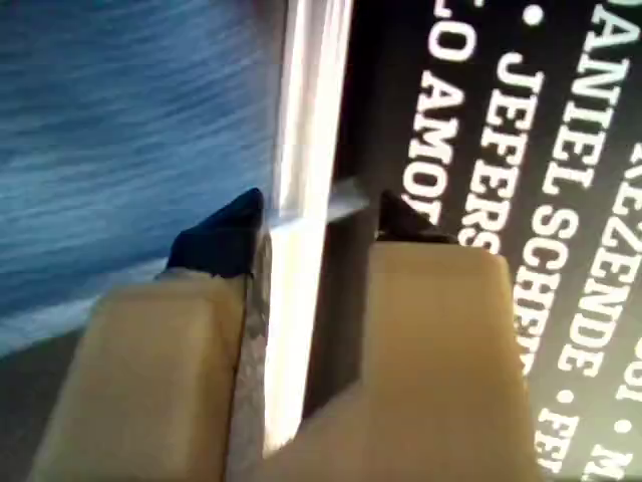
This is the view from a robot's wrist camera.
Depth estimate for the point at (x=380, y=161), please. Roughly is fine. Write numbers in words.
three hundred fifty millimetres
please estimate depth for the point at (x=510, y=235)
Roughly is fine. Write numbers in words.
three hundred forty-five millimetres
Find the depth of the point at (x=457, y=32). Roughly is fine. Write numbers in words.
three hundred ten millimetres
distance from the point at (x=510, y=235) to the point at (x=380, y=161)? Roughly is fine. Write numbers in words.
one hundred millimetres
